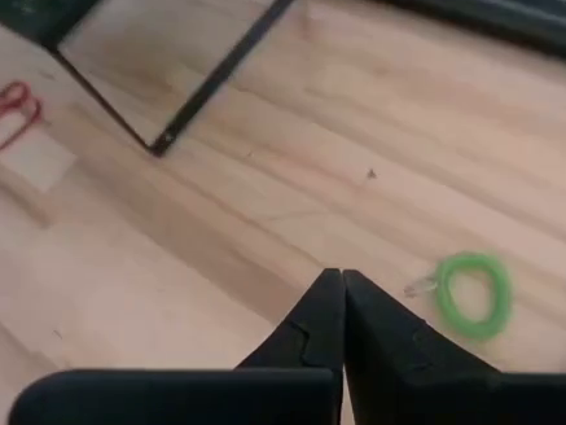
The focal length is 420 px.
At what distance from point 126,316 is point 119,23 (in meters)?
0.295

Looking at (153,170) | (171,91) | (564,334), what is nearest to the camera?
(564,334)

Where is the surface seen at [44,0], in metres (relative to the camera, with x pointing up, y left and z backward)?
(0.116, 0.130, -0.237)

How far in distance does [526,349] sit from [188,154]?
0.905 feet

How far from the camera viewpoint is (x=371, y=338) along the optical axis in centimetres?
7.4

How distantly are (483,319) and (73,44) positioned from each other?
0.443 meters

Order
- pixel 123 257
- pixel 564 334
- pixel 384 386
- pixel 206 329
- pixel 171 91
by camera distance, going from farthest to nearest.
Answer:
pixel 171 91
pixel 123 257
pixel 206 329
pixel 564 334
pixel 384 386

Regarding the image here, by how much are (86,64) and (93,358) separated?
0.277 metres

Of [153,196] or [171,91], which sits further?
[171,91]

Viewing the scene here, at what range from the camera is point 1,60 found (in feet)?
1.454

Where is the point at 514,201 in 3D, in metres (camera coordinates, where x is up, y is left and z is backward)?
(0.007, -0.156, -0.272)

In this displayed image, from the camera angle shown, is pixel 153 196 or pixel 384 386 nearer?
pixel 384 386

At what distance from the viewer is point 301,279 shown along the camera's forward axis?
0.934 ft

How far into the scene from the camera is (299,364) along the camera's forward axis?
6.0 centimetres

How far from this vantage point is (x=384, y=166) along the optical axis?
0.996 ft

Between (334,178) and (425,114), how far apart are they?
0.085 meters

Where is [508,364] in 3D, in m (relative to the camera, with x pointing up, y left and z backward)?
(-0.089, -0.132, -0.236)

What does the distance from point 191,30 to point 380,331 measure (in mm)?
397

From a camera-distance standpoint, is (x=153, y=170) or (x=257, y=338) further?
(x=153, y=170)

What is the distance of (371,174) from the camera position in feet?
0.996

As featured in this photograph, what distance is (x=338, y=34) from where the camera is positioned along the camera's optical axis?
0.362 m

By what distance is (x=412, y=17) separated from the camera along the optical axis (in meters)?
0.352

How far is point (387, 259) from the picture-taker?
0.276 metres
